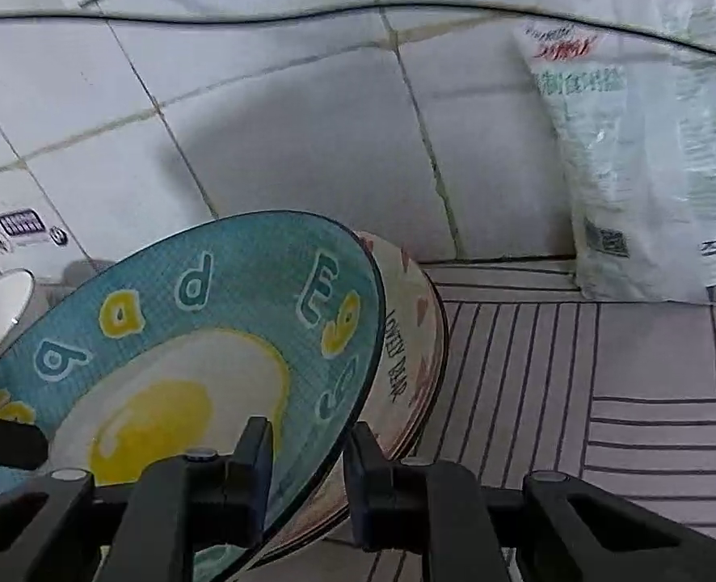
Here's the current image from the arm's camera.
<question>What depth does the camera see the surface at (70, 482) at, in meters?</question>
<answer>0.081 m.</answer>
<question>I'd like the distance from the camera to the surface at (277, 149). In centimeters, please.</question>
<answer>32.2 cm.</answer>
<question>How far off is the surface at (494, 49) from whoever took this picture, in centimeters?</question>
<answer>24.5 cm.</answer>
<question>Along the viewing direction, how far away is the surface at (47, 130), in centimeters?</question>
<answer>36.1 cm.</answer>
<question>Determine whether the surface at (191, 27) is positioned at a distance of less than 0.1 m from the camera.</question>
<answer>No.</answer>
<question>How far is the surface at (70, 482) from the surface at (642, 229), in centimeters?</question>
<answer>21.2 cm.</answer>
